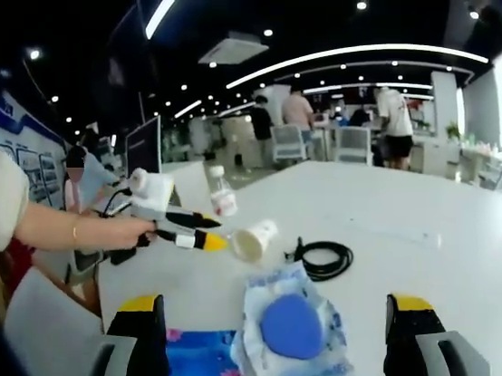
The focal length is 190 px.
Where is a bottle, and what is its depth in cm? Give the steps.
Position in the image: (225, 204)
Edge pixels: (217, 166), (226, 216)
Size in pixels = sqrt((226 - 217)**2 + (216 - 166)**2) = 51 px
Real size ~ 11.6 cm
Distance from the camera = focal length * real size / size in pixels = 190 * 11.6 / 51 = 43.2 cm
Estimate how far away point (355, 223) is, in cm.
44.2
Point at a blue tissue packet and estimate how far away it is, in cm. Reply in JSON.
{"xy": [202, 358], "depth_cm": 18.1}
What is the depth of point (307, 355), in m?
0.179
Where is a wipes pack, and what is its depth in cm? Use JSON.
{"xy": [294, 342], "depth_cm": 19.9}
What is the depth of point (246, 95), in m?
4.525
